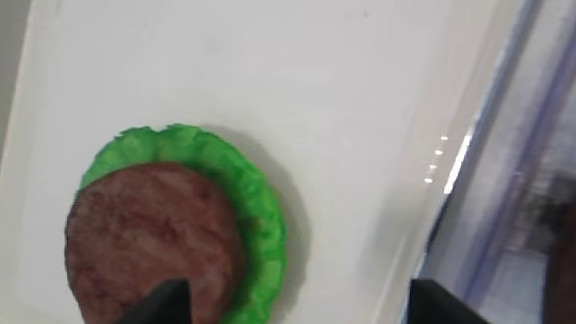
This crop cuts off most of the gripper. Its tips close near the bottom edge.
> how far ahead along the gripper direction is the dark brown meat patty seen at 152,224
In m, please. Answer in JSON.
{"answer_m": 0.102}
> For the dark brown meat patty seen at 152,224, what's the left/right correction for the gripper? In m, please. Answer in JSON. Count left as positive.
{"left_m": 0.064}
